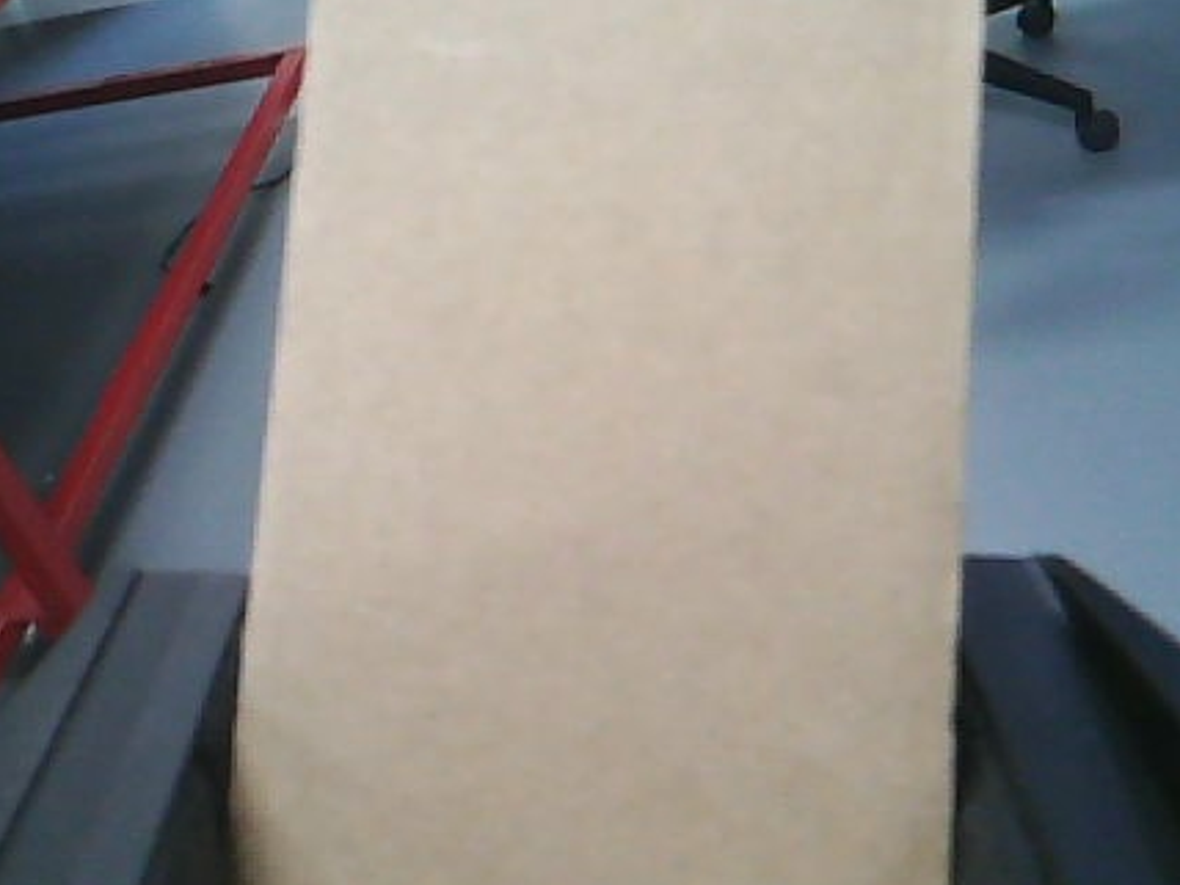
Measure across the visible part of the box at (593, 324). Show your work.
Real size: about 4.6 cm
Edge pixels: (281, 310), (967, 341)
Apparent size = sqrt((967 - 281)^2 + (341 - 310)^2) = 687 px
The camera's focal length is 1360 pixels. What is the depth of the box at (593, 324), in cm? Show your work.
Depth = focal length * real size / apparent size = 1360 * 4.6 / 687 = 9.1 cm
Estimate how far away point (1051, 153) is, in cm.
199.9
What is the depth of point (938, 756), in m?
0.086
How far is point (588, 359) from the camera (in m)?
0.089
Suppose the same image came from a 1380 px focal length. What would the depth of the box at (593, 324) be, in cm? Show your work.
Depth = focal length * real size / apparent size = 1380 * 4.6 / 687 = 9.2 cm
